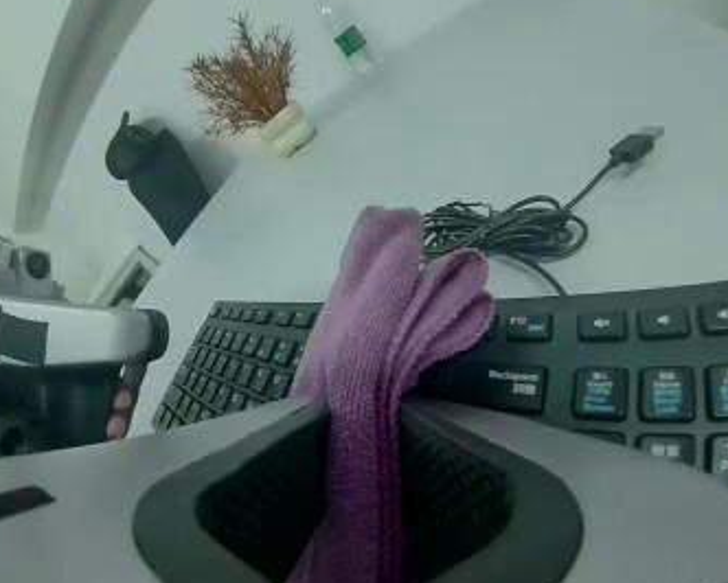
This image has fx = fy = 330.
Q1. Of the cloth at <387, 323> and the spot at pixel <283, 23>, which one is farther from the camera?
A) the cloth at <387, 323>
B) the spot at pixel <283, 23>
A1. B) the spot at pixel <283, 23>

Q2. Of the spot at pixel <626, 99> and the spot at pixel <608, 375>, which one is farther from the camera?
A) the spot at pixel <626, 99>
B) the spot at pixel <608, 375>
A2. A) the spot at pixel <626, 99>

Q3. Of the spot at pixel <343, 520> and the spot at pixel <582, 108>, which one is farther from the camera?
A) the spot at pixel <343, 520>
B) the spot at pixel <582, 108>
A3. B) the spot at pixel <582, 108>

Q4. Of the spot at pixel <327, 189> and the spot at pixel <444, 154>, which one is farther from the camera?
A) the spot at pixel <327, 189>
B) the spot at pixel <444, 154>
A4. A) the spot at pixel <327, 189>

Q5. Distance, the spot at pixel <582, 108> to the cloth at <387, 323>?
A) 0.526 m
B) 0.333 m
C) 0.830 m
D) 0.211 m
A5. D) 0.211 m

